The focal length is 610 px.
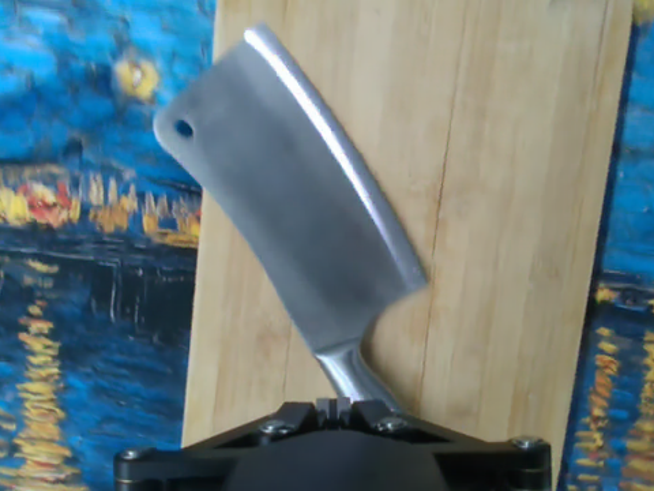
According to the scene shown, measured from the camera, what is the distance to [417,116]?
351 millimetres

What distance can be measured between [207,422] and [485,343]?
0.174 m

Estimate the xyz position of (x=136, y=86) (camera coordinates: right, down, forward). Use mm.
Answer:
(-109, -91, 357)

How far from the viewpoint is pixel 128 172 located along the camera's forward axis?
365 millimetres

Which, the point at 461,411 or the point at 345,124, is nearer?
the point at 345,124

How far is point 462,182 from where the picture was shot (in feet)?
1.171

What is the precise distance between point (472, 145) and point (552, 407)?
0.169 meters

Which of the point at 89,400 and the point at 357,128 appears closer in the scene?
the point at 357,128

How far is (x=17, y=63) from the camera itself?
354 mm

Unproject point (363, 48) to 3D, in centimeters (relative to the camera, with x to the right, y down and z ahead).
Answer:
(2.0, -11.1, 34.5)

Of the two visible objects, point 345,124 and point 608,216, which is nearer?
point 345,124

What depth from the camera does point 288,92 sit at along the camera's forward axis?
346mm

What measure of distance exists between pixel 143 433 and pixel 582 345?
0.282 meters

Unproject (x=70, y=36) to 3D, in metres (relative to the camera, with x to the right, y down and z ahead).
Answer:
(-0.144, -0.118, 0.352)

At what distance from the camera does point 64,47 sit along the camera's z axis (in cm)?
35.3

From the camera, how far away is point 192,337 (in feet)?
1.204

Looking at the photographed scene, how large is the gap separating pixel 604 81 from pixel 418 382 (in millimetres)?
207

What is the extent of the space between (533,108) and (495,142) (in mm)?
29

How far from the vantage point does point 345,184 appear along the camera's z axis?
1.159 feet

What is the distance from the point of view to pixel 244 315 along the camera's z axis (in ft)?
1.196

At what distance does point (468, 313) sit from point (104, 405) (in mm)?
230
